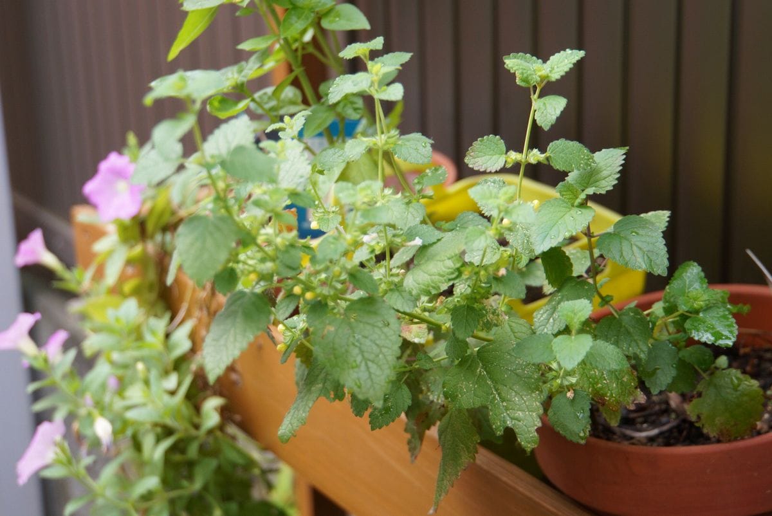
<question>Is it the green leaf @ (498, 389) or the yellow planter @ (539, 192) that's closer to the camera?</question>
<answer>The green leaf is closer.</answer>
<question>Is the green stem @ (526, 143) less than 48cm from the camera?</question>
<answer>No</answer>
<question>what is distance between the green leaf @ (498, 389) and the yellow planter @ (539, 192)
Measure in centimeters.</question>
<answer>roughly 31.6cm</answer>
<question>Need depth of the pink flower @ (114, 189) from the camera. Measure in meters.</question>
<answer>1.130m, roughly.</answer>
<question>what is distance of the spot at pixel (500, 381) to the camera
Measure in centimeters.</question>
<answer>I'd estimate 65.7cm.</answer>
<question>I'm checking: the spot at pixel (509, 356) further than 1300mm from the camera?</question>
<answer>No</answer>
